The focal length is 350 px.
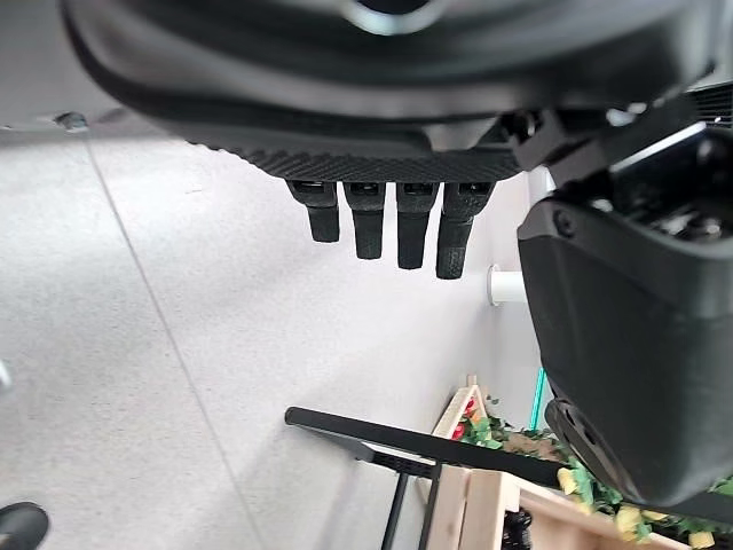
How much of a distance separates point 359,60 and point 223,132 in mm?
26

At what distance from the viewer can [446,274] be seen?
0.18 meters

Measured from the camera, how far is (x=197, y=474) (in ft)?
1.57

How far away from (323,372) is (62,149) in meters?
0.52

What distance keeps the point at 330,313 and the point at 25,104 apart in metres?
0.58

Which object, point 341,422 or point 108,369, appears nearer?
point 108,369

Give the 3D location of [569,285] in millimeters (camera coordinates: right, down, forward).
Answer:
(34, 0, 63)

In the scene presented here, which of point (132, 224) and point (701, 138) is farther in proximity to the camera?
point (132, 224)

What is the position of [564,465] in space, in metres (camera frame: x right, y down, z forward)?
(0.207, 0.209, 0.401)

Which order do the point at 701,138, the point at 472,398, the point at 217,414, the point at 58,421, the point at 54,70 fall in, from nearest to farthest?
the point at 701,138
the point at 54,70
the point at 58,421
the point at 217,414
the point at 472,398

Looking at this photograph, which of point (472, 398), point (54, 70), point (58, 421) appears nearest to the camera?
point (54, 70)

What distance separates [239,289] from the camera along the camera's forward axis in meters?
0.55

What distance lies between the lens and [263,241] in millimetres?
590

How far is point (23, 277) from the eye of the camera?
13.27 inches

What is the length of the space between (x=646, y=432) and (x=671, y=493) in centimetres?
1.3

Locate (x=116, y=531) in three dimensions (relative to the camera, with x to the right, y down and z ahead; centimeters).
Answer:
(-31.3, 28.7, 39.7)

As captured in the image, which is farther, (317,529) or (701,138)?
(317,529)

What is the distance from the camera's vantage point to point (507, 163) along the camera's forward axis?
7.8 cm

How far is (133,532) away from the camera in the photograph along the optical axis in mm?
413

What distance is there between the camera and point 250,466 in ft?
1.81

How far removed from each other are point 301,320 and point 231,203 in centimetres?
24.4

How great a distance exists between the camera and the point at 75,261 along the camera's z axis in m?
0.37

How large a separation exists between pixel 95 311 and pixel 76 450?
0.15 metres
